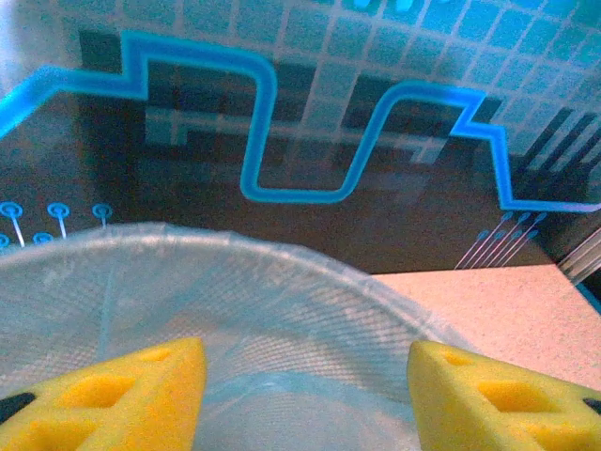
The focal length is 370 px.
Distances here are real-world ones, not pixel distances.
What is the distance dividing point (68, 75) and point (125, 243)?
0.192 m

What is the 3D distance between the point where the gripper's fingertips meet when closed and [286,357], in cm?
10.4

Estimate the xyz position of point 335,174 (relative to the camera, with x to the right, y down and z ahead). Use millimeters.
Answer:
(38, -55, 396)

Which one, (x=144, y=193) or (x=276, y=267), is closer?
(x=276, y=267)

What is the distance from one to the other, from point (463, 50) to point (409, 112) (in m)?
0.069

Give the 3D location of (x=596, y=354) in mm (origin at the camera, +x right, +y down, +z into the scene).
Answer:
(462, 202, 565)

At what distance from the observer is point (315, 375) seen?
188 mm

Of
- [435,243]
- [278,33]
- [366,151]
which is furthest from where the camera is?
[435,243]

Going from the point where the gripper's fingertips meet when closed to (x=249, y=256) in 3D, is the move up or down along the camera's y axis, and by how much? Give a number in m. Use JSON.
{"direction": "up", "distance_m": 0.021}

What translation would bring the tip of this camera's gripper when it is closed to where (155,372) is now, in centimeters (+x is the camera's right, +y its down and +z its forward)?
(-3.0, -0.5, -2.2)

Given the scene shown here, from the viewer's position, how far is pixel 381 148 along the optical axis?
0.387 m

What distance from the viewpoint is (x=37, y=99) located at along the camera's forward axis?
0.266 metres

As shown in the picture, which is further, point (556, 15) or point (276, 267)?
point (556, 15)

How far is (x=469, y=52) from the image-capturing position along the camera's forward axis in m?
0.331

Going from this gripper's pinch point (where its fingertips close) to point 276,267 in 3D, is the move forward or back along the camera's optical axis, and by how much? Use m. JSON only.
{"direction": "forward", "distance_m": 0.065}

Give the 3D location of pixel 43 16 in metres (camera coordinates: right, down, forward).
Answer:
(-0.165, -0.134, 0.233)

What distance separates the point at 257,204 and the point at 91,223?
16.6cm

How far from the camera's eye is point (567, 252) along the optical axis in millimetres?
688

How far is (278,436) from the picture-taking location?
0.216 m

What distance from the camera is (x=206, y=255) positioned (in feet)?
0.506

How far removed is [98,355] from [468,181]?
1.447 feet

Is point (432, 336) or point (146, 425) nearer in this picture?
point (146, 425)

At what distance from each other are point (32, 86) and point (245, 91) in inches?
6.05

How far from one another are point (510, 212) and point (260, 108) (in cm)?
41.9

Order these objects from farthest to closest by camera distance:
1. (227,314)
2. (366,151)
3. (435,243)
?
(435,243), (366,151), (227,314)

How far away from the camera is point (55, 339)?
0.151 meters

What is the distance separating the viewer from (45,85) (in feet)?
0.855
